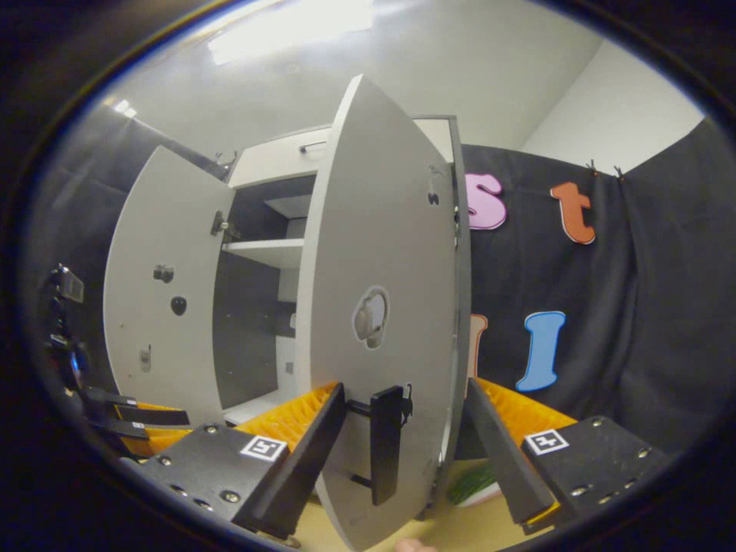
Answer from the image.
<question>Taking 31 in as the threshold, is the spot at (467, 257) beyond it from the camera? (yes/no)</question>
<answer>No</answer>
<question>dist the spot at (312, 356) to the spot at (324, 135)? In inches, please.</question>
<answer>23.2 in</answer>
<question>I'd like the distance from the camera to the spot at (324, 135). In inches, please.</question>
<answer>20.3 in</answer>
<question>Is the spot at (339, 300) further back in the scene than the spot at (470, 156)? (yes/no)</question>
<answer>No</answer>
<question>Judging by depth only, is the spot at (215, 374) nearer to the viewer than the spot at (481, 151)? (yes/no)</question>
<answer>Yes</answer>
